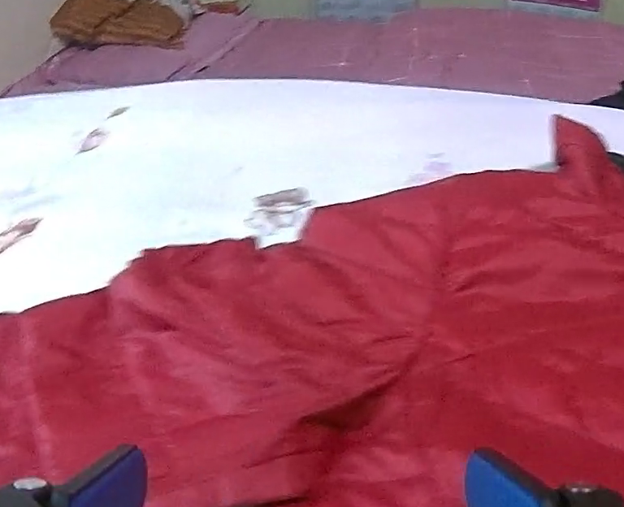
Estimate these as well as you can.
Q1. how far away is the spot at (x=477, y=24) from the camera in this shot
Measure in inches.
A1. around 63.4 inches

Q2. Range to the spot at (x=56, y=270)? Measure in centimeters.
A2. around 34.0 centimeters

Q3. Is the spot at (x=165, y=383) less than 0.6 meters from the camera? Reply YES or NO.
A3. YES

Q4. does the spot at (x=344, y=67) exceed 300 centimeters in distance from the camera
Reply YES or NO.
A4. NO

